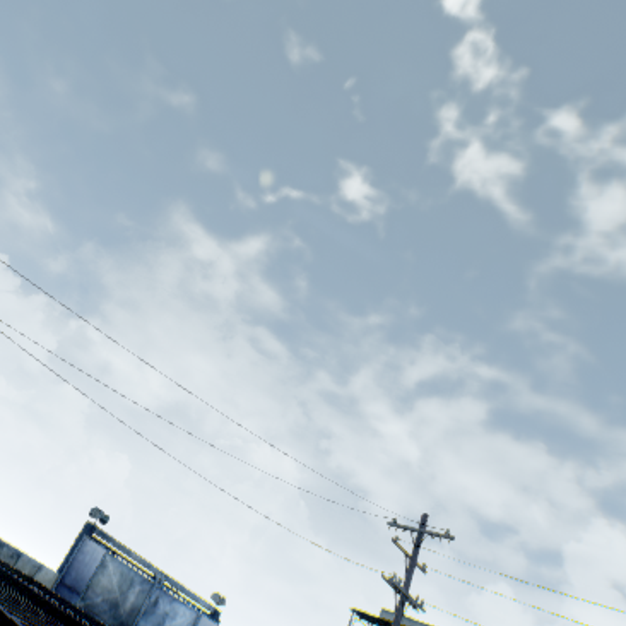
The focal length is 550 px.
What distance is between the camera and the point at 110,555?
29.1m

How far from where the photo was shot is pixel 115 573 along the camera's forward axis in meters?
29.2

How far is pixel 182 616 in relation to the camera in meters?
32.4

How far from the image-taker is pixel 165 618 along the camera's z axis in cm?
3146

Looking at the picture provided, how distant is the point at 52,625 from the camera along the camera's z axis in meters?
4.83

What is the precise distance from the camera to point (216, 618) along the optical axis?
34241mm

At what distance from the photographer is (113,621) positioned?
95.2 ft

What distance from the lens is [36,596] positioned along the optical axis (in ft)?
20.5
